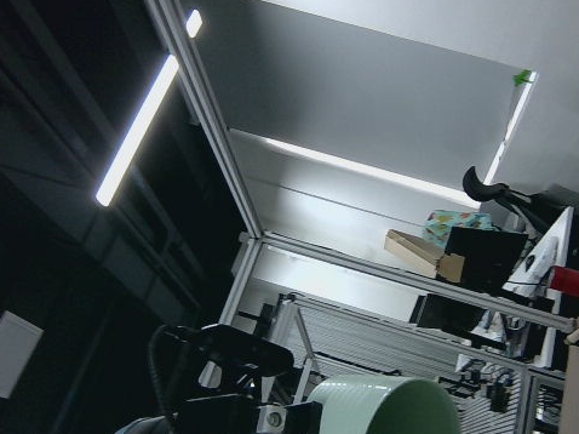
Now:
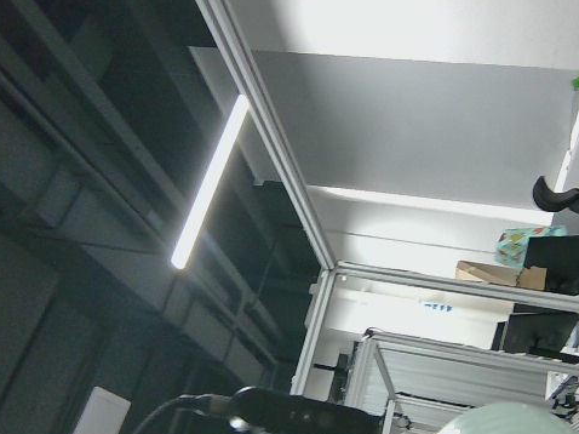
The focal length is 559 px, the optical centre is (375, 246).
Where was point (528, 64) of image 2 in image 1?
[480, 53]
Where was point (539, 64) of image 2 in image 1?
[490, 54]
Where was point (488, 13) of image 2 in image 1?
out of view
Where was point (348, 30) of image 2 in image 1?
out of view
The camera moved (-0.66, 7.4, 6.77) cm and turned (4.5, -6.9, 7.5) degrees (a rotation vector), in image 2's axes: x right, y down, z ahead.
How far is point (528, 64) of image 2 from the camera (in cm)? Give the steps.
Match in image 1: (480, 53)
Lens distortion: small
Corrected for the turn = (480, 53) rotated by (-4.5, 6.9, -7.5) degrees = (524, 80)
Parallax in y = 80 − 64 = 16 px
Pixels from centre = 80 − 246 = -166 px
Depth = (focal length × move down − pixels from centre × move ahead) / parallax = (559 × 7.4 − (-166) × 6.77) / 16 = (4136.6 − (-1123.82)) / 16 = 5260.42 / 16 = 328.8 cm
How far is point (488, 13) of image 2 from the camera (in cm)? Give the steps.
Match in image 1: out of view, so can't triangulate
Depth by eye ≈ 309.3 cm
